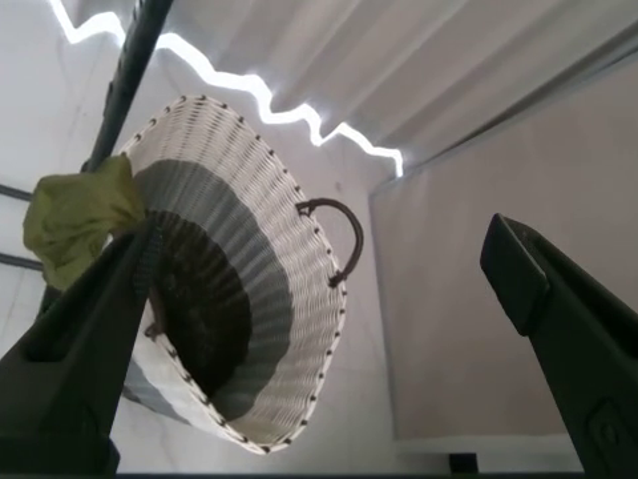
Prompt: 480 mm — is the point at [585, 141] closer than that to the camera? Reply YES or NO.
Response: NO

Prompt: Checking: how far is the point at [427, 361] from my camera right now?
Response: about 118.0 cm

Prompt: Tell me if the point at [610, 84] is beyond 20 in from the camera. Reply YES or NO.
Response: YES

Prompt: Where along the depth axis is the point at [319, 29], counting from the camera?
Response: about 114.1 cm

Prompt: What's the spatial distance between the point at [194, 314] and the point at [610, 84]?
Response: about 109.4 cm

